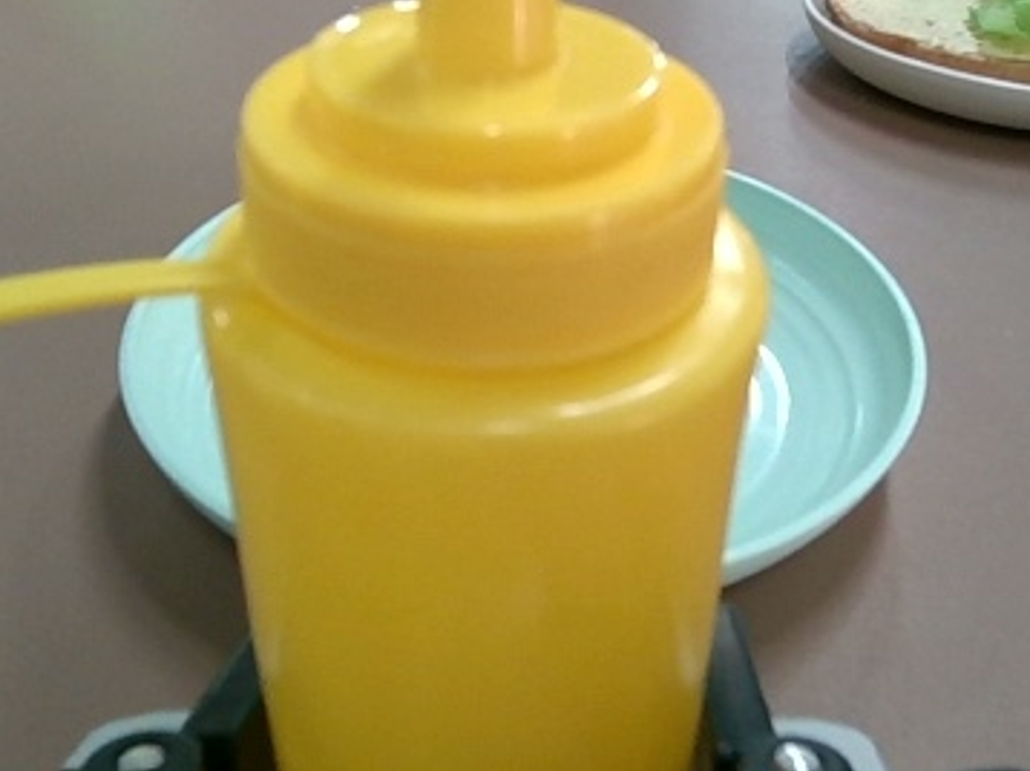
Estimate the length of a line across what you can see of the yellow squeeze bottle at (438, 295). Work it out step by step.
Actual size ≈ 4.0 cm
Endpoints: (214, 258), (753, 347)
Size in pixels = √((753 - 214)² + (347 - 258)²) = 546 px
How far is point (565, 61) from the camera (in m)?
0.08
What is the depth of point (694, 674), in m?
0.11
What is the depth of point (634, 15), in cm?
57.3
